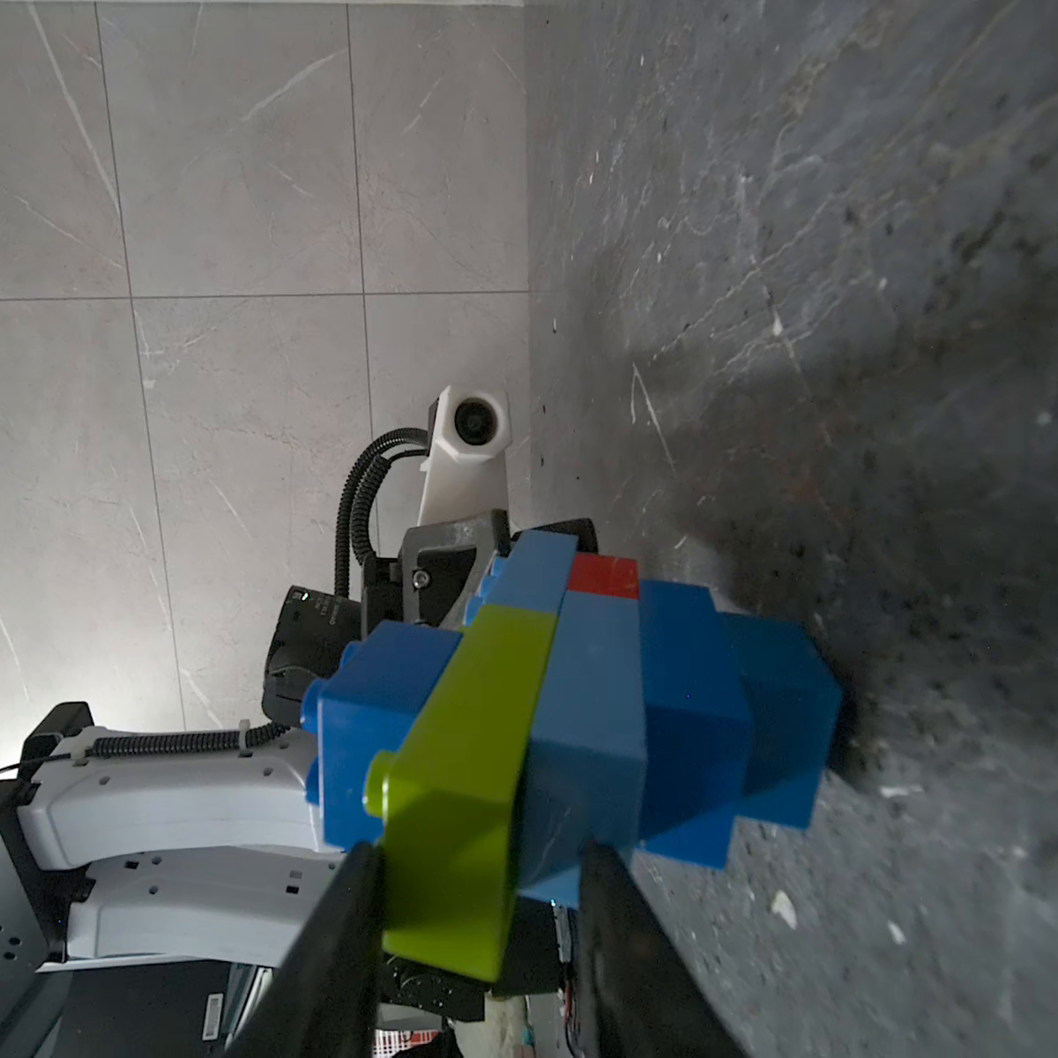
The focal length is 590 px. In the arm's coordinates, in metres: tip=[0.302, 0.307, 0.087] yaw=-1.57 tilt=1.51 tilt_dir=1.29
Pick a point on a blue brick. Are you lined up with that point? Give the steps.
Blue brick: at (584, 784)
Spot straight below the gripper: (965, 852)
Error right in the picture ~ 0.004 m
Error up in the picture ~ 0.016 m
Picture right, in the arm's axes = (cos(yaw), sin(yaw)) = (cos(-1.57), sin(-1.57)) = (0.001, -1.000)
Picture up, in the arm's axes = (-sin(yaw), cos(yaw)) = (1.000, 0.001)
Move = error right * picture right + error up * picture up = 0.004 * (0.001, -1.000) + 0.016 * (1.000, 0.001) = (0.016, -0.004) m
New position = tip + move = (0.302, 0.307) + (0.016, -0.004) = (0.318, 0.303) m
Length of the move = sqrt(0.016**2 + (-0.004)**2) = 0.016 m
Lined up (within 0.02 m)? 0.016 < 0.02, so yes
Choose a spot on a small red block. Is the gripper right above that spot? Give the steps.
Small red block: at (601, 575)
Spot straight below the gripper: (965, 852)
Error right in the picture ~ -0.061 m
Error up in the picture ~ 0.029 m
Picture right, in the arm's axes = (cos(yaw), sin(yaw)) = (cos(-1.57), sin(-1.57)) = (0.001, -1.000)
Picture up, in the arm's axes = (-sin(yaw), cos(yaw)) = (1.000, 0.001)
Move = error right * picture right + error up * picture up = -0.061 * (0.001, -1.000) + 0.029 * (1.000, 0.001) = (0.029, 0.061) m
New position = tip + move = (0.302, 0.307) + (0.029, 0.061) = (0.331, 0.368) m
Length of the move = sqrt(0.029**2 + 0.061**2) = 0.068 m
Lined up (within 0.02 m)? 0.068 >= 0.02, so no
